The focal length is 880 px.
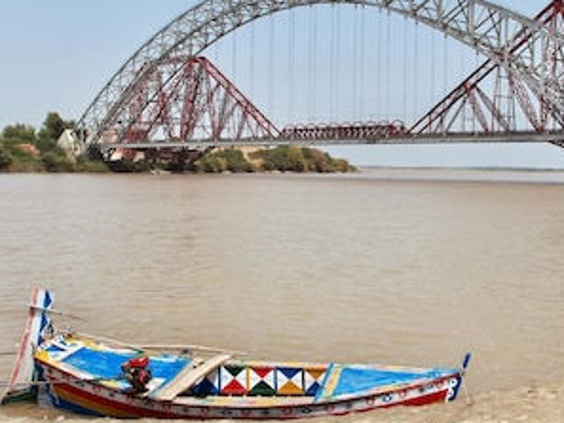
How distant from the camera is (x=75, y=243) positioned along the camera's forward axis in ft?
84.1

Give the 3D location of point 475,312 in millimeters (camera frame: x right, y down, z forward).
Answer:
(3262, 1688, 14837)

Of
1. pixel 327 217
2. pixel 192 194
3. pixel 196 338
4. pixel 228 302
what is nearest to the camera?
pixel 196 338

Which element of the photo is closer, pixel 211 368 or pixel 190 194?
pixel 211 368

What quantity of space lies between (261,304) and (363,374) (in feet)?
21.1

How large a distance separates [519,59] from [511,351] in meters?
60.8

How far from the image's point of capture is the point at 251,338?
12.8m

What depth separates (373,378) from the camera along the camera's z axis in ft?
30.0

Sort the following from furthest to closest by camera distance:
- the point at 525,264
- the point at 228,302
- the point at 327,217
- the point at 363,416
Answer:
the point at 327,217
the point at 525,264
the point at 228,302
the point at 363,416

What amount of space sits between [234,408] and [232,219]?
26725 mm

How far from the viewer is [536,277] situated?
62.0 feet

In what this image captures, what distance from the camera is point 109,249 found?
24.4 metres

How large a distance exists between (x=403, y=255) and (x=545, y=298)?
7.03 m

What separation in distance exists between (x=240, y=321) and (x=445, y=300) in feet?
13.5

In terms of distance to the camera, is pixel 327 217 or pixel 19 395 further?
pixel 327 217

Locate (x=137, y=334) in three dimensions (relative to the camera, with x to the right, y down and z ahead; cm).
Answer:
(-212, 181, 1315)

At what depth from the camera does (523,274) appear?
64.1ft

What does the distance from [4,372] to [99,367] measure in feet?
5.81

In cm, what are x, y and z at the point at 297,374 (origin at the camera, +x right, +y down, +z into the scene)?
(16, 169, 924)

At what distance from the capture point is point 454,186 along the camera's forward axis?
70.4m

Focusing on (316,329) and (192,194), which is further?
(192,194)

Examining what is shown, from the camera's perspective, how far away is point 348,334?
42.6 ft

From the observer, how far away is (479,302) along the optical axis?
15774 millimetres
